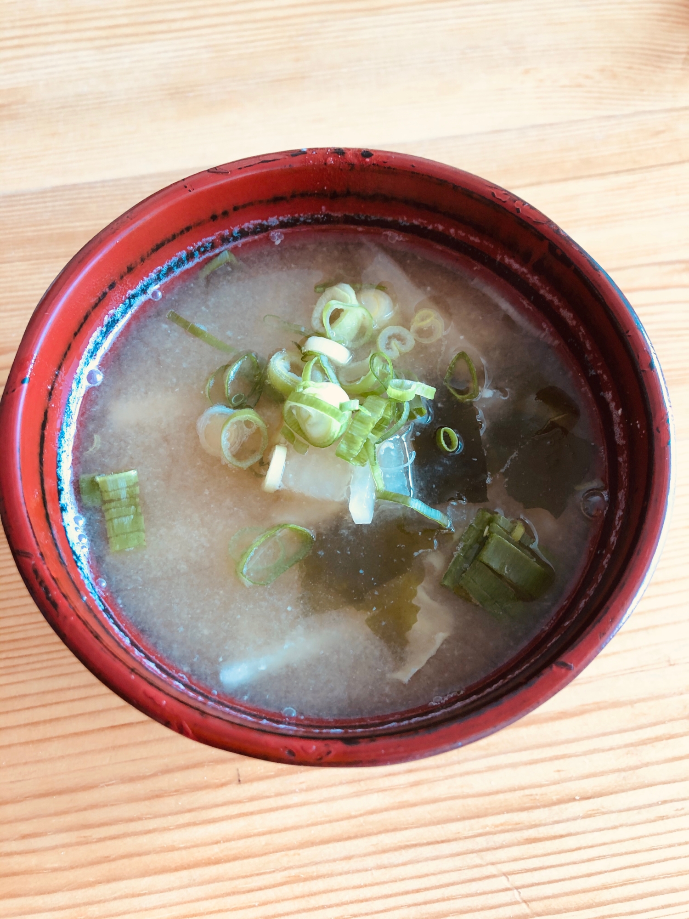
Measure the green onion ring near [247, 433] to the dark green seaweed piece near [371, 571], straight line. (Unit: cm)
3 cm

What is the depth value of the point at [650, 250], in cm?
21 cm

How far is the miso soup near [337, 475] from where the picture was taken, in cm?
18 cm

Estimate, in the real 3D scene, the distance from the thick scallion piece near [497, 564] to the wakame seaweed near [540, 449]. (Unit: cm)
2 cm

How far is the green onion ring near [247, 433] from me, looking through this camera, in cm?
18 cm

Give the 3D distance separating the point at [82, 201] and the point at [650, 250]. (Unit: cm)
12 cm

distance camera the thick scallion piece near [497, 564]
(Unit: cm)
17 cm

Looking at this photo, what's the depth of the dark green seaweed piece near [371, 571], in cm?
18 cm

